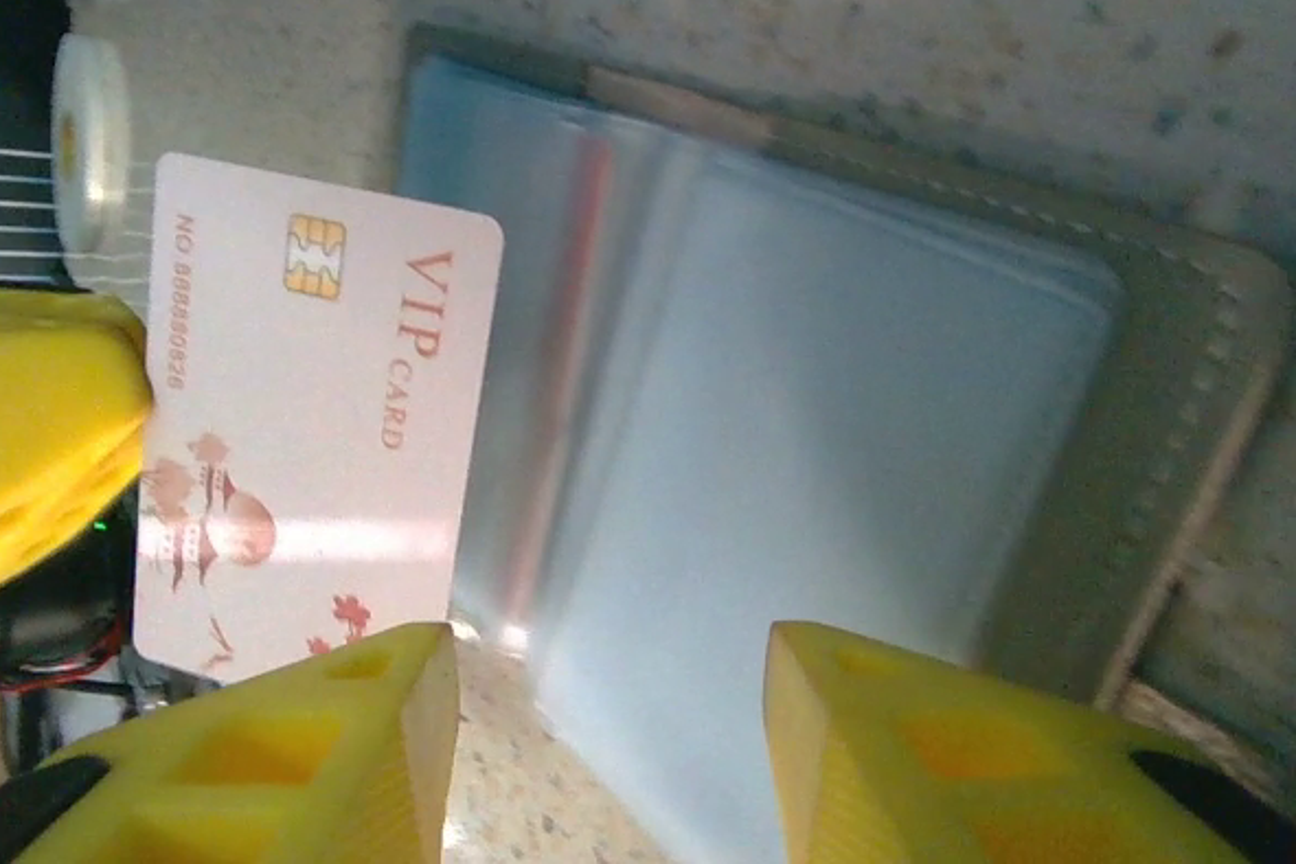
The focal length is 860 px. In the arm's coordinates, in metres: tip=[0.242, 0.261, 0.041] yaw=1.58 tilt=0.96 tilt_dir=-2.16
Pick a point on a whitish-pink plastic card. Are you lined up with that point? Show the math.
Whitish-pink plastic card: pixel (310, 426)
Where the gripper would land, going straight down: (753, 621)
Gap right in the image ≈ -0.056 m
Gap up in the image ≈ 0.025 m
Image right, in the arm's axes = (cos(yaw), sin(yaw)) = (cos(1.58), sin(1.58)) = (-0.009, 1.000)
Image up, in the arm's axes = (-sin(yaw), cos(yaw)) = (-1.000, -0.009)
Move = gap right × image right + gap up × image up = -0.056 × (-0.009, 1.000) + 0.025 × (-1.000, -0.009) = (-0.024, -0.056) m
Target = tip + move = (0.242, 0.261) + (-0.024, -0.056) = (0.218, 0.205) m
Distance to move = √((-0.024)² + (-0.056)²) = 0.061 m
Lined up (within 0.02 m)? 0.061 ≥ 0.02, so no
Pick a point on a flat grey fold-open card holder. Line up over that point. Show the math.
Flat grey fold-open card holder: pixel (838, 470)
Where the gripper would land, going straight down: (753, 621)
Gap right in the image ≈ 0.012 m
Gap up in the image ≈ 0.020 m
Image right, in the arm's axes = (cos(yaw), sin(yaw)) = (cos(1.58), sin(1.58)) = (-0.009, 1.000)
Image up, in the arm's axes = (-sin(yaw), cos(yaw)) = (-1.000, -0.009)
Move = gap right × image right + gap up × image up = 0.012 × (-0.009, 1.000) + 0.020 × (-1.000, -0.009) = (-0.020, 0.012) m
Target = tip + move = (0.242, 0.261) + (-0.020, 0.012) = (0.222, 0.273) m
Distance to move = √((-0.020)² + 0.012²) = 0.023 m
Lined up before moving (within 0.02 m)? 0.023 ≥ 0.02, so no
